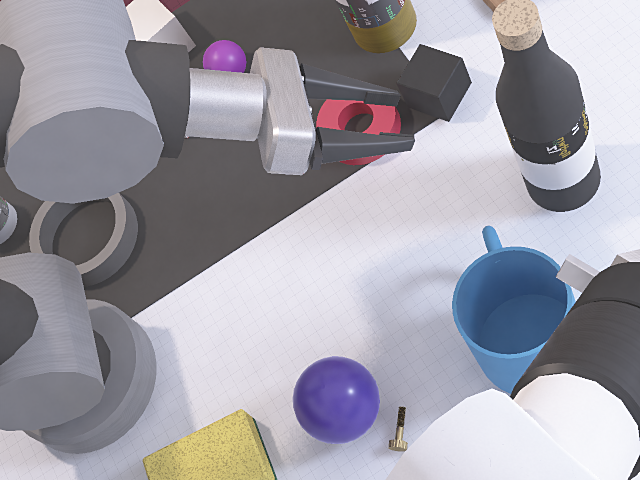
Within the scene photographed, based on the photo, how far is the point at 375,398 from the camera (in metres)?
0.91

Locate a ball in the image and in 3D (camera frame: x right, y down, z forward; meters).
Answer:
[336, 400], at (0.012, 0.118, 0.890)

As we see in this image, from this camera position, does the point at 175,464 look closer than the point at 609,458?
No

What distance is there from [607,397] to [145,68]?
382 millimetres

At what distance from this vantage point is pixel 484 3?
3.520 feet

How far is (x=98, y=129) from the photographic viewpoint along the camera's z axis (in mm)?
727

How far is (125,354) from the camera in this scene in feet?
3.26

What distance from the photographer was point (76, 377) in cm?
90.5

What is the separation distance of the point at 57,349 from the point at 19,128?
0.778 ft

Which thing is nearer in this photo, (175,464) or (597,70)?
(175,464)

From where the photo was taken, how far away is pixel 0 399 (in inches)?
35.45

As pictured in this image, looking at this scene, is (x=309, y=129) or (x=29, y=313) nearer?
(x=309, y=129)

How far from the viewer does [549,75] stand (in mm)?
821

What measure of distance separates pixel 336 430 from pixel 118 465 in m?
0.21

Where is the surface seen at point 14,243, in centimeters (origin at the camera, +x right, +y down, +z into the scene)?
(-28.4, 0.3, 112.3)

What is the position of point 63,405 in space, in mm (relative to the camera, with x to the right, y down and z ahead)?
(-199, 129, 938)

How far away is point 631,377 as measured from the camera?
1.662ft

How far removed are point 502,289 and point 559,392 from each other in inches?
17.04
